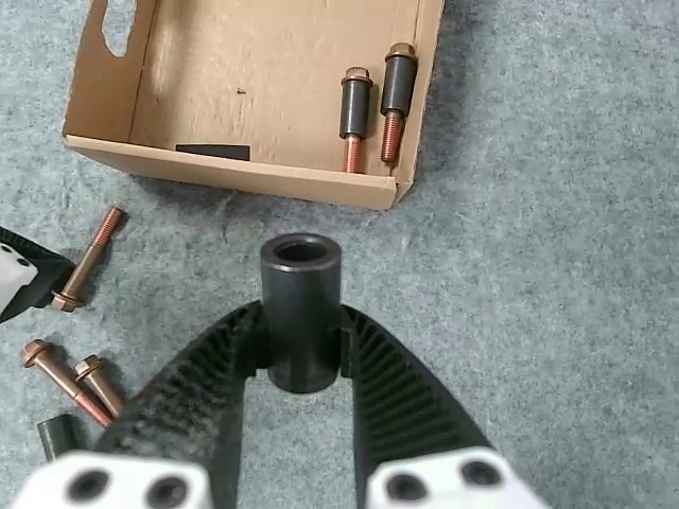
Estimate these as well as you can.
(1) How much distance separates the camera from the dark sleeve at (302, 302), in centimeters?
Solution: Approximately 12.0 centimeters
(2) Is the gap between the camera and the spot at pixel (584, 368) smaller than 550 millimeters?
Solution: Yes
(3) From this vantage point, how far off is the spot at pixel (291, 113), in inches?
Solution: Approximately 12.9 inches
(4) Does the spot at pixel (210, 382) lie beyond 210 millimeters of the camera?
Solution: No
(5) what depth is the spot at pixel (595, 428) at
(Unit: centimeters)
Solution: Approximately 29.6 centimeters
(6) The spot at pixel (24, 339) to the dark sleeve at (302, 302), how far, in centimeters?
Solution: Approximately 29.4 centimeters
